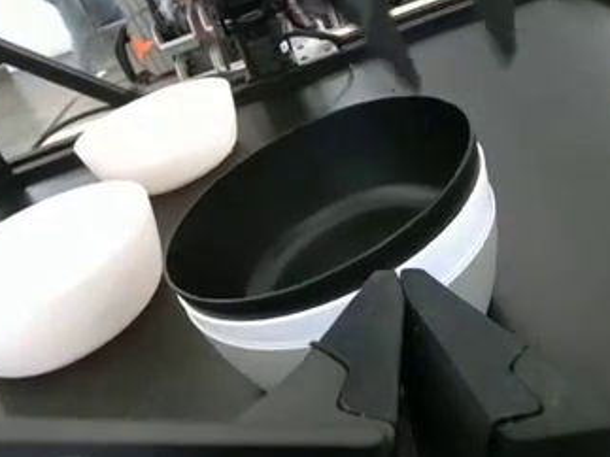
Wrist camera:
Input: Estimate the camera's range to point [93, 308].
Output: Estimated at 36.6 cm.
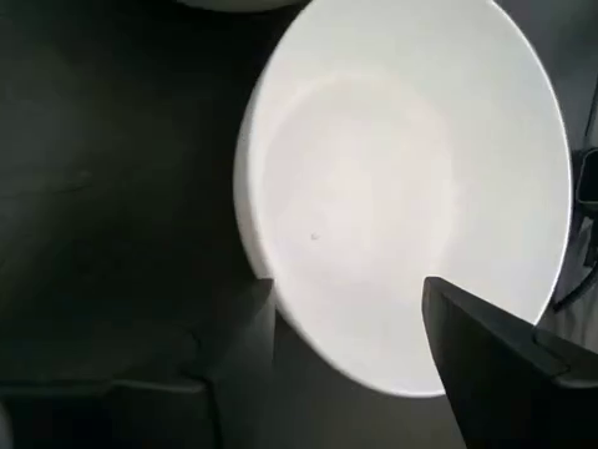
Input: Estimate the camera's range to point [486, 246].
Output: Estimated at 19.3 cm.
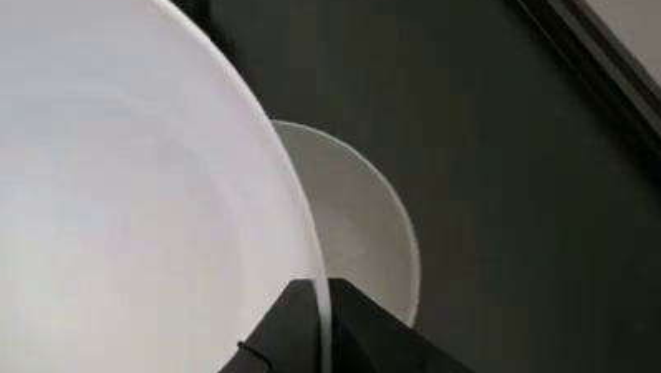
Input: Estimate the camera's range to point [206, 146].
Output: Estimated at 12.1 cm.
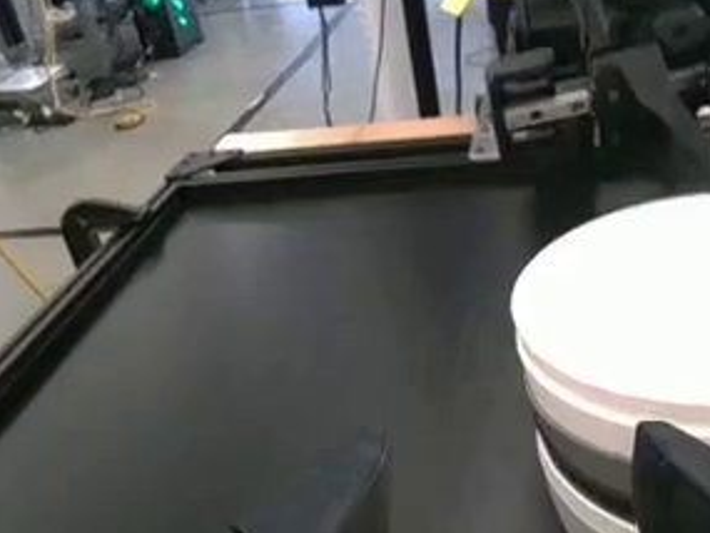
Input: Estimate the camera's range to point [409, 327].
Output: Estimated at 54.7 cm.
